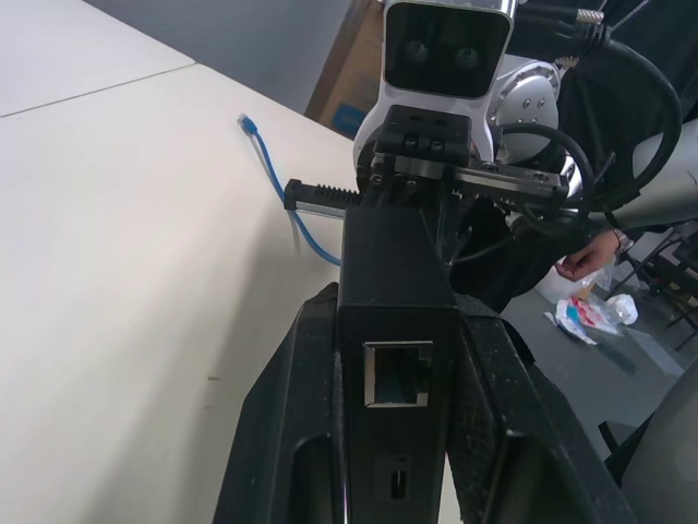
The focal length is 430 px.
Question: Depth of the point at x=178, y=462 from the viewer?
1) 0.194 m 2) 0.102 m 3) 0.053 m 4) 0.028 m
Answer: 1

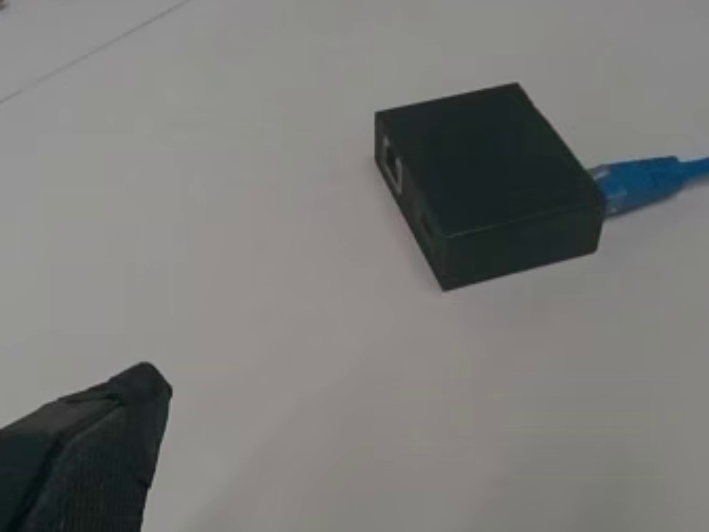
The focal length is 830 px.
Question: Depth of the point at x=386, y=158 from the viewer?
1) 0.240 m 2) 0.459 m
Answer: 1

